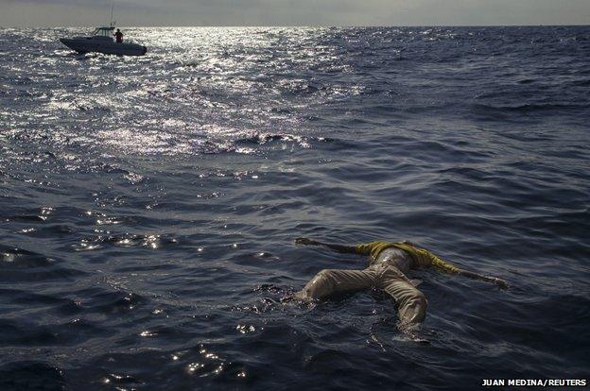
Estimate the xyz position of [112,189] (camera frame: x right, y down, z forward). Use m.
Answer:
(-4.02, -0.14, 12.10)

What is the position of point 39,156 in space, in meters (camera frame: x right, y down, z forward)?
(-6.81, -1.04, 14.58)

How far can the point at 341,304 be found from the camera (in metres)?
7.05

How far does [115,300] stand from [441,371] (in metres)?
4.09

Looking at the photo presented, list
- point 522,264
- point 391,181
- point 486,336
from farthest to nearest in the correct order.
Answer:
point 391,181 → point 522,264 → point 486,336

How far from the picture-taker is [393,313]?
6.83 m

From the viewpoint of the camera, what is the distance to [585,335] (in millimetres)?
6633

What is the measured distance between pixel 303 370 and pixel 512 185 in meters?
9.57

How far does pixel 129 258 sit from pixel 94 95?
2060 cm

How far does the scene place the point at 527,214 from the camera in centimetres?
1126

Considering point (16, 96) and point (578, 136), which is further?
point (16, 96)

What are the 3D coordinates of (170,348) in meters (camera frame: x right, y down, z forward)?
(-1.35, 1.65, 5.93)

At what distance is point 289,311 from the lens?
6.76 m

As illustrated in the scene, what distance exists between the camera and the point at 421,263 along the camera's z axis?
8227 millimetres

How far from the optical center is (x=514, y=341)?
6.46 metres

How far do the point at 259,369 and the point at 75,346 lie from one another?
2053 millimetres

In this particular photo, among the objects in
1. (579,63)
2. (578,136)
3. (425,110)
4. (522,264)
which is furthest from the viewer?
(579,63)

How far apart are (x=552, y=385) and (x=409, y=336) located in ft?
4.89

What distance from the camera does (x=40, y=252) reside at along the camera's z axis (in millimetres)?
8547

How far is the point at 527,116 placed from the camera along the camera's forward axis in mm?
22531

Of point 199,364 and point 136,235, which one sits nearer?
point 199,364

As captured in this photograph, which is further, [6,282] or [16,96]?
[16,96]

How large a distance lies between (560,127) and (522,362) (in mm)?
16605
